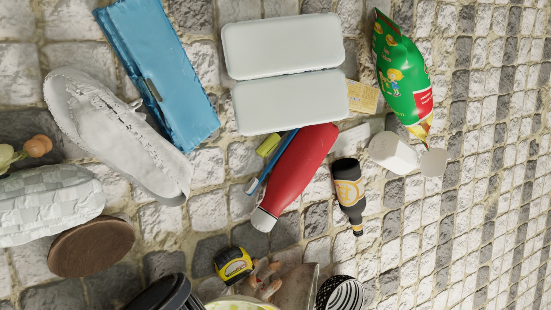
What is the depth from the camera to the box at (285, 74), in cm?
66.2
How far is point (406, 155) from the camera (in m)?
0.822
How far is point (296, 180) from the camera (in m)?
0.699
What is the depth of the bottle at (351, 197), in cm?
85.4
